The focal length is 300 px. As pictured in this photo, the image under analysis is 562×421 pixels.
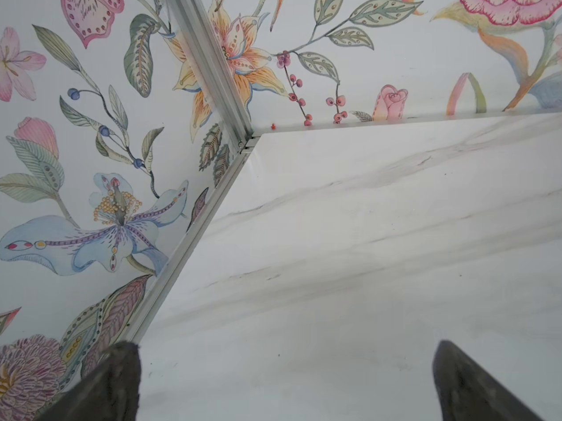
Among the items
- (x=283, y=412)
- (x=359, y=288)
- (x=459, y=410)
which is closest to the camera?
(x=459, y=410)

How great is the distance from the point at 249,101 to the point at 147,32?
0.632 ft

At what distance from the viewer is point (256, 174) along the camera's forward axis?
0.450m

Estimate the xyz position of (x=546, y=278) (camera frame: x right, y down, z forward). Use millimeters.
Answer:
(214, 51, 237)

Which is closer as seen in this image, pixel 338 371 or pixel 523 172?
pixel 338 371

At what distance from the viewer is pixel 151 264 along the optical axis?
43.4cm

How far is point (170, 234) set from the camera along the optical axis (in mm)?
458

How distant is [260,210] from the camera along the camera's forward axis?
15.50 inches

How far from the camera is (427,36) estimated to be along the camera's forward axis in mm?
377

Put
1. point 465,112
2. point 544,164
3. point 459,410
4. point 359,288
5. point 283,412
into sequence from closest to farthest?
point 459,410, point 283,412, point 359,288, point 544,164, point 465,112

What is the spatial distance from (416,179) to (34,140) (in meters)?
0.411

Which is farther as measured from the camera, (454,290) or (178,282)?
(178,282)

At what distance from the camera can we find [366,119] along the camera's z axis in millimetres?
484

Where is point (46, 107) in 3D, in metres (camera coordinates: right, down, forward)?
(-0.240, -0.100, 0.305)

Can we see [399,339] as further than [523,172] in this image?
No

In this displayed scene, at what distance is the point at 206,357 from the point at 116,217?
208 millimetres

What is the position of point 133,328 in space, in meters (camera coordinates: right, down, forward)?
(-0.173, 0.128, 0.363)

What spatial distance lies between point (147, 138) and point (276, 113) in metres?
0.229

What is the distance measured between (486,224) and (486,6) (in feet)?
0.824

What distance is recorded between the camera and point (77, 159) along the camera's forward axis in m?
0.337

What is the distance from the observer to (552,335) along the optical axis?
21.4 centimetres

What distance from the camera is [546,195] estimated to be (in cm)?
28.3

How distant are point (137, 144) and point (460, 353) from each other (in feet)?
1.364
